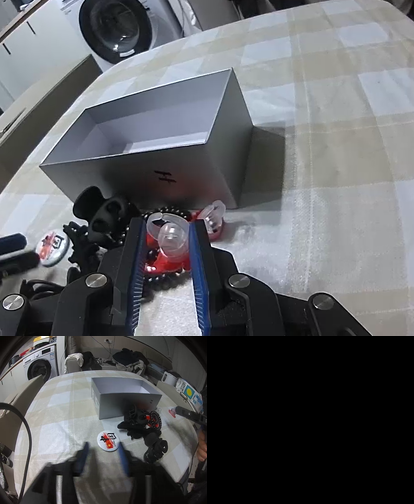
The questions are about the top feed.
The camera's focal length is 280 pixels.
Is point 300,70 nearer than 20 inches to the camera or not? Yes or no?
Yes.
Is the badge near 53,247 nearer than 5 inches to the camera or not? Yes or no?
No.
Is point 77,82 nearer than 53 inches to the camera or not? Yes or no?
Yes.
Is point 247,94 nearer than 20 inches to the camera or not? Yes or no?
Yes.
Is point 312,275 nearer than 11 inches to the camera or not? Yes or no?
Yes.
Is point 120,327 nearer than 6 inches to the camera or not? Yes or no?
Yes.
